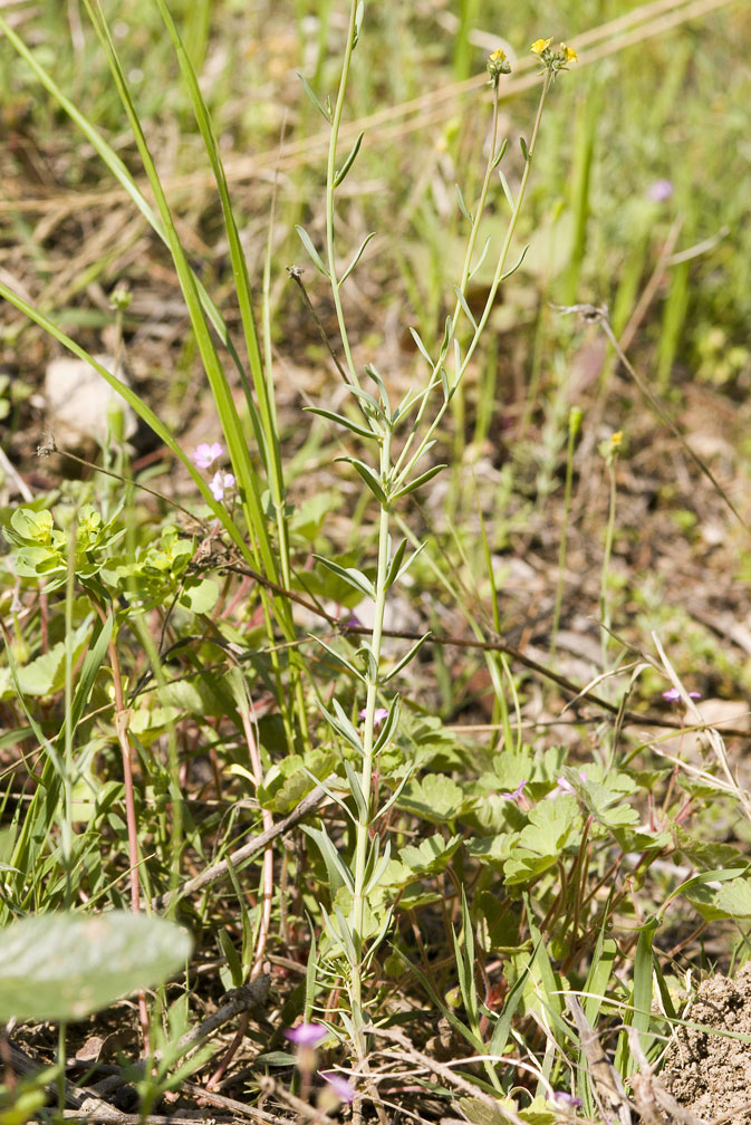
Operator: How broad is the thin brown twig near [247, 848] (centimetres)?
Robot: 0.4 cm
Operator: How long would the linaria simplex plant near [393, 488] be if I held it up to a ruler (centimetres)?
Robot: 27.0 cm
Operator: Estimate which is larger: the reddish plant stem near [130, 801] or the slender green stem near [367, 748].
Robot: the slender green stem
Operator: how wide would u say the slender green stem near [367, 748] is
(in centimetres)
Robot: 0.3 cm
